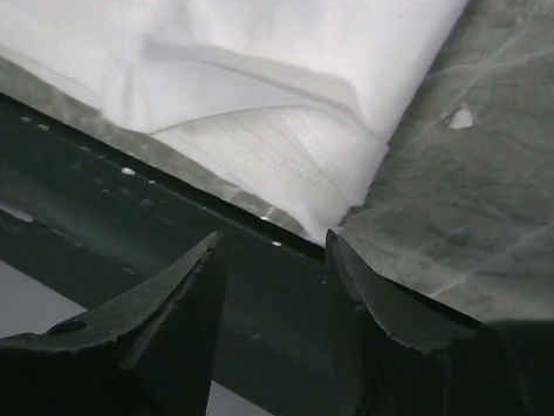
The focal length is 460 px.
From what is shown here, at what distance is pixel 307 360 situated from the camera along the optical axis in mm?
227

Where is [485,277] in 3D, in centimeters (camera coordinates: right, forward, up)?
(7.6, 16.7, -2.5)

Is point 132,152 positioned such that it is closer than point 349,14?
No

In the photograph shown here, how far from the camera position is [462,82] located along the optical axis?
0.449 ft

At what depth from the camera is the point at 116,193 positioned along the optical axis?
0.228m

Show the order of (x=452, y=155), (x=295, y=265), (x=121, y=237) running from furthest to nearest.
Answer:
1. (x=121, y=237)
2. (x=295, y=265)
3. (x=452, y=155)

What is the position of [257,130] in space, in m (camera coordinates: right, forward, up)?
(-0.007, 0.165, 0.028)

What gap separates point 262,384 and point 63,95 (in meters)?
0.177

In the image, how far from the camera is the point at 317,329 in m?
0.214

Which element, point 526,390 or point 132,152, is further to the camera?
point 132,152

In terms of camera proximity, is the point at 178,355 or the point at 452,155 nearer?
the point at 178,355

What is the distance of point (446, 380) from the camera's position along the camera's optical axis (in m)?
0.044

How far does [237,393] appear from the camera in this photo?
26.4 cm

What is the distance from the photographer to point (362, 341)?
0.074 m

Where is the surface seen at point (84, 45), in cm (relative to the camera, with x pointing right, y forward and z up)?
(-7.7, 18.3, 6.5)

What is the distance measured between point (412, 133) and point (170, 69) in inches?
3.35

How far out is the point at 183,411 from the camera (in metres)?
0.098

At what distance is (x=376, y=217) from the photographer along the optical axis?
174mm

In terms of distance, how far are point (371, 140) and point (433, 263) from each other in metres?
0.060

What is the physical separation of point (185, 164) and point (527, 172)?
0.134m

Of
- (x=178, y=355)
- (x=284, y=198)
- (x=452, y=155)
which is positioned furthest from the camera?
(x=284, y=198)

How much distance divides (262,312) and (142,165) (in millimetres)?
90

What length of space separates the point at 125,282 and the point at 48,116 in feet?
0.314
